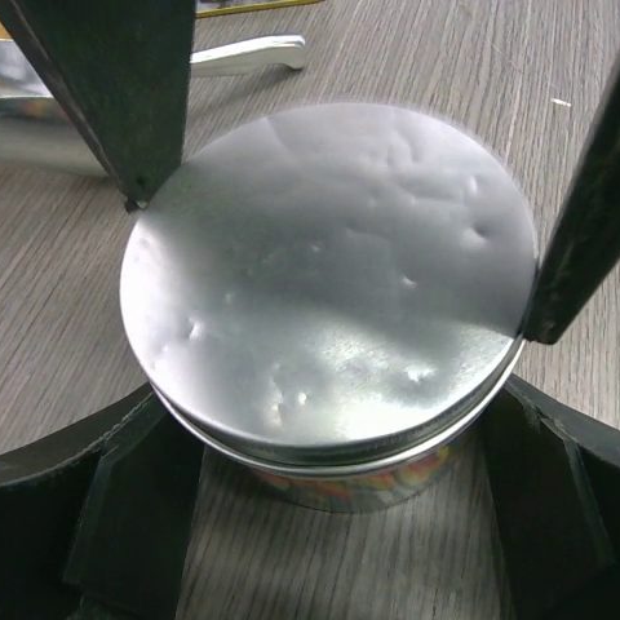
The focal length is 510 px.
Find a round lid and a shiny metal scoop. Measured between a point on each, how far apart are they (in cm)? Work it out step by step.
Round lid: pixel (328, 270), depth ≈ 9.5 cm
Shiny metal scoop: pixel (4, 119), depth ≈ 14.8 cm
Gap across the image ≈ 11.0 cm
Depth gap = 14.8 - 9.5 = 5.3 cm
Total distance = √(gap across the image² + depth gap²) = √(11.0² + 5.3²) = 12.2 cm
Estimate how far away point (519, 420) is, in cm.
10.6
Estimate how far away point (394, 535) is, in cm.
13.4
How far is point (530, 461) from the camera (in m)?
0.100
